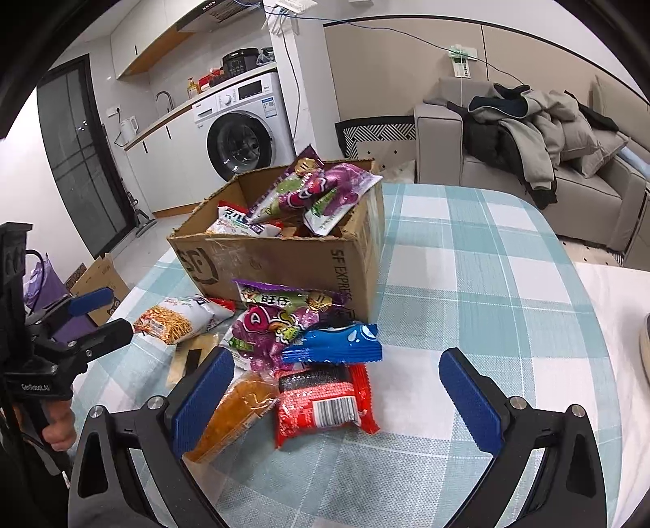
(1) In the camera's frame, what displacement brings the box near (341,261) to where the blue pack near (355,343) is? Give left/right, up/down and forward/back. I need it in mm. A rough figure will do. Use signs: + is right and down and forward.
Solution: +9, +53, -12
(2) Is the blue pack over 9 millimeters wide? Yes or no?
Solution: yes
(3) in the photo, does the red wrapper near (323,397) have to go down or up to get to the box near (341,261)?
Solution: up
